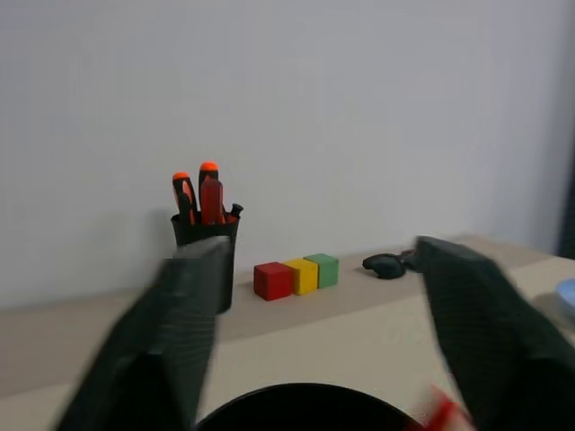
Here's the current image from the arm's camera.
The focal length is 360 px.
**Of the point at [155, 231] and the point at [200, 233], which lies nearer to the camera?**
The point at [200, 233]

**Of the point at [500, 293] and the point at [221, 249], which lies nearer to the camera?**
The point at [500, 293]

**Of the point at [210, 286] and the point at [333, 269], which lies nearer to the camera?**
The point at [210, 286]

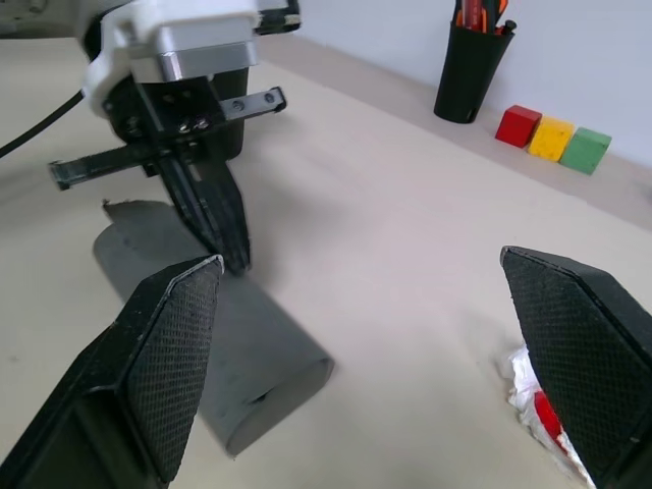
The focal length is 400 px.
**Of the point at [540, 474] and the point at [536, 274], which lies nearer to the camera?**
The point at [536, 274]

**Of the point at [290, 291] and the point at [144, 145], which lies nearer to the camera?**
The point at [144, 145]

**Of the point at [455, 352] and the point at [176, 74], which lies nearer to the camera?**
The point at [176, 74]

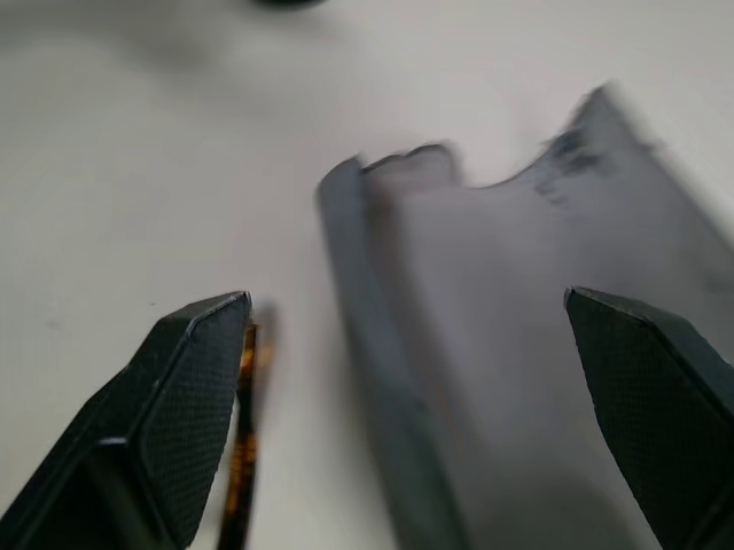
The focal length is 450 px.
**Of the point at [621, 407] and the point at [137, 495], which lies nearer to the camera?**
The point at [137, 495]

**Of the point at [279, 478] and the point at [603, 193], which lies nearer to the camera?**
The point at [279, 478]

